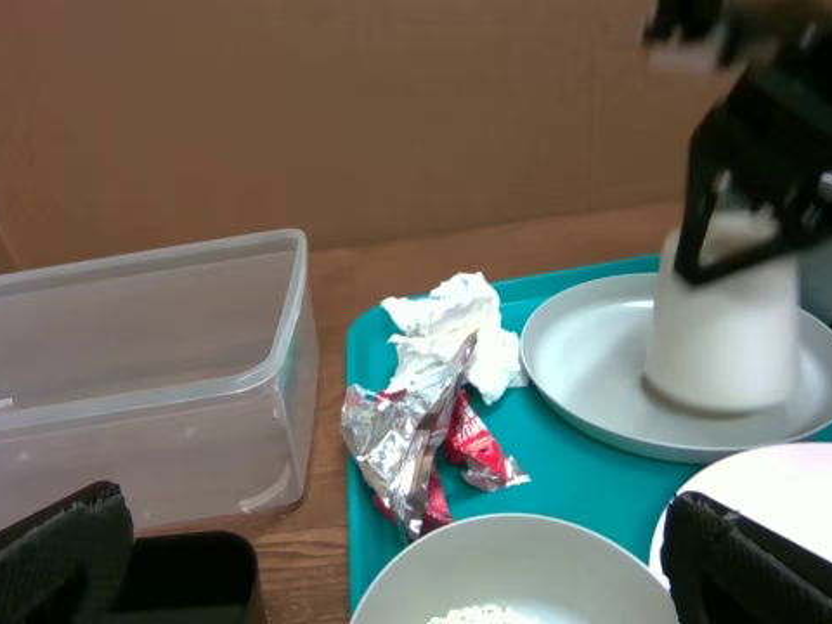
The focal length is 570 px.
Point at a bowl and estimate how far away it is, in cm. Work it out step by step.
Position in the image: (522, 562)
Endpoints: (383, 568), (647, 568)
Size in the image = 647 - 383 = 264 px
Physical size ≈ 9.6 cm
Distance = focal length · physical size / size in the image = 570 · 9.6 / 264 = 20.7 cm
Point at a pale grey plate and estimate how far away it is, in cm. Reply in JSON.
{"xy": [588, 330], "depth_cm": 40.4}
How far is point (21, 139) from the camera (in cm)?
58.6
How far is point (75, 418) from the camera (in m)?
0.25
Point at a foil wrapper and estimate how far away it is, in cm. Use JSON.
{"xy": [394, 427], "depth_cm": 29.1}
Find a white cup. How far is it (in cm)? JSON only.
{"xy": [721, 347], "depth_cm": 28.8}
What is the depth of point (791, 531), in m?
0.25
